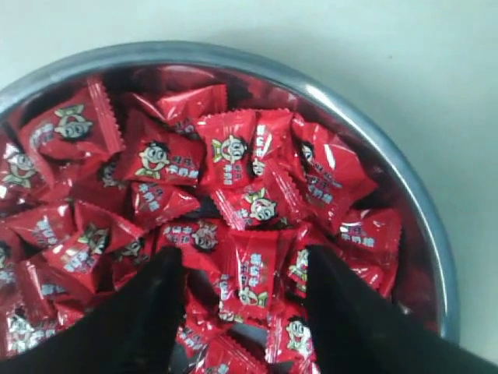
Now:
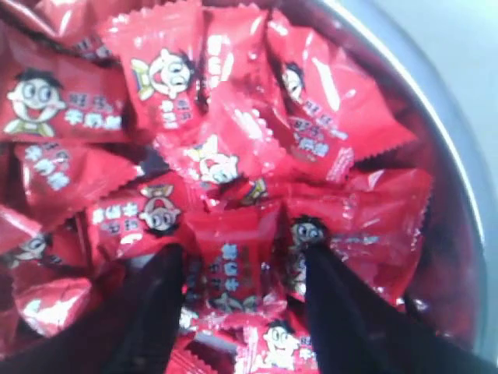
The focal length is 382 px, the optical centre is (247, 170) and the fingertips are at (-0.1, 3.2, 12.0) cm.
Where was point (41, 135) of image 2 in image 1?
[153, 178]
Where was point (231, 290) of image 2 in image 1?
[252, 286]
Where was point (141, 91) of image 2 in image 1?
[214, 157]
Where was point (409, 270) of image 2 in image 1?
[391, 278]
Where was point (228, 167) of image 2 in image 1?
[269, 209]
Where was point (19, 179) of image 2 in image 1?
[132, 203]
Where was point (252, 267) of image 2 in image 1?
[269, 271]
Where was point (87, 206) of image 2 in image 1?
[164, 223]
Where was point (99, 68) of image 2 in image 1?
[190, 141]
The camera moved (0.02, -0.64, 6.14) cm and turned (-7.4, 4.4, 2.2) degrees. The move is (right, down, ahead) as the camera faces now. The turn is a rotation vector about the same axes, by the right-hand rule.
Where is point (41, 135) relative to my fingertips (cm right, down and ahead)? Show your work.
Same point in image 1: (153, 178)
Lens distortion: small
Without the rotation = (153, 178) rotated by (7.4, -4.4, -2.2) degrees = (120, 132)
Disparity in x = 120 - 41 = 79 px
Pixels from centre = 120 - 247 = -127 px
Depth = (focal length × move right - pixels from centre × move ahead) / disparity = (382 × 0.02 - (-127) × 6.14) / 79 = (7.64 - (-779.78)) / 79 = 787.42 / 79 = 10.0 cm
Right of the camera = (x - centre x) × depth / focal length = (41 - 247) × 10.0 / 382 = -5.4 cm
Down from the camera = (y - centre y) × depth / focal length = (135 - 170) × 10.0 / 382 = -0.9 cm
From the fingertips = (right, down, depth) - fingertips = (-5.4, -0.9, 10.0) - (-0.1, 3.2, 12.0) = (-5.3, -4.1, -2.0) cm
Would closing now pinch that exact spot? no
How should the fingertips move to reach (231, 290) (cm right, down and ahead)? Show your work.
Same point in image 1: (252, 286)
Lens distortion: small
Without the rotation = (252, 286) rotated by (7.4, -4.4, -2.2) degrees = (226, 234)
Disparity in y = 234 - 290 = -56 px
Pixels from centre = 234 - 170 = 64 px
Depth = (focal length × move down - pixels from centre × move ahead) / disparity = (382 × (-0.64) - 64 × 6.14) / (-56) = (-244.48 - 392.96) / (-56) = -637.44 / (-56) = 11.4 cm
Right of the camera = (x - centre x) × depth / focal length = (231 - 247) × 11.4 / 382 = -0.5 cm
Down from the camera = (y - centre y) × depth / focal length = (290 - 170) × 11.4 / 382 = 3.6 cm
From the fingertips = (right, down, depth) - fingertips = (-0.5, 3.6, 11.4) - (-0.1, 3.2, 12.0) = (-0.4, 0.4, -0.6) cm
Would closing now pinch that exact spot? yes
